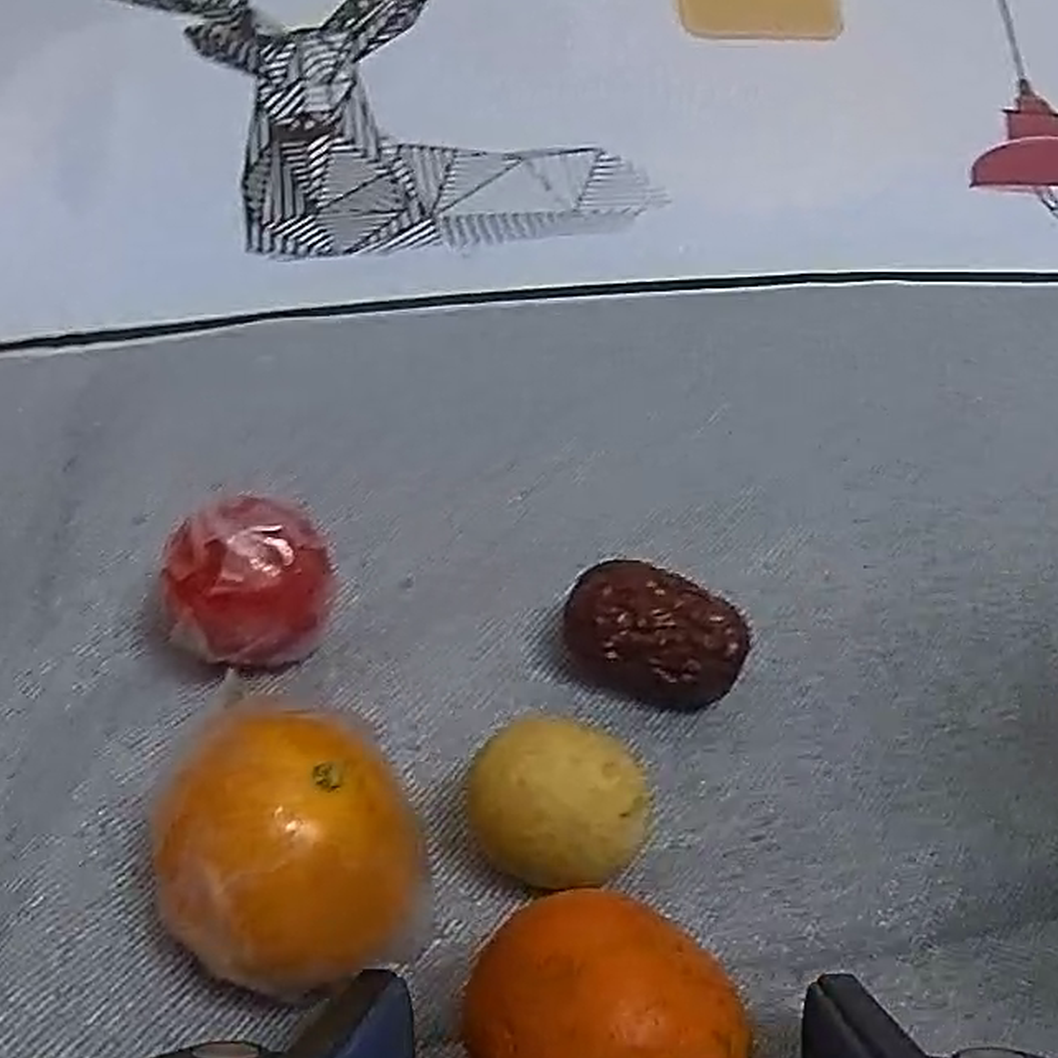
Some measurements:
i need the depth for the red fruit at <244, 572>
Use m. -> 0.20 meters
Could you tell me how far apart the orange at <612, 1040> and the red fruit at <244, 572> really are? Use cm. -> 11 centimeters
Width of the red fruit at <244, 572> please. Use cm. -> 3 centimeters
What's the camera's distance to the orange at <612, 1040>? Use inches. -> 5 inches
